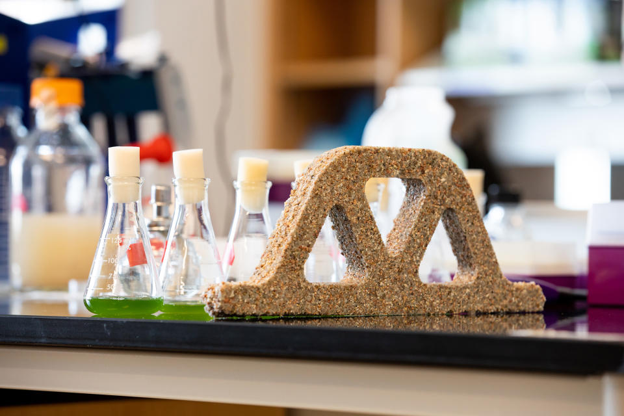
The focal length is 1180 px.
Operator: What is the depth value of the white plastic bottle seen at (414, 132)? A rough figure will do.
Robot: ~51 in
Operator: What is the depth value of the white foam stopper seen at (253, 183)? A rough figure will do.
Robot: ~36 in
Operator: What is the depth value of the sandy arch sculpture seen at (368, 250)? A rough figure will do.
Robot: ~34 in
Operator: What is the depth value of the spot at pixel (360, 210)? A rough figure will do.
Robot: ~34 in
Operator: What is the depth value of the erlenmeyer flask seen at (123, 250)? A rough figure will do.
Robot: ~35 in
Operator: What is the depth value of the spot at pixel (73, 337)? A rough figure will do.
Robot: ~32 in
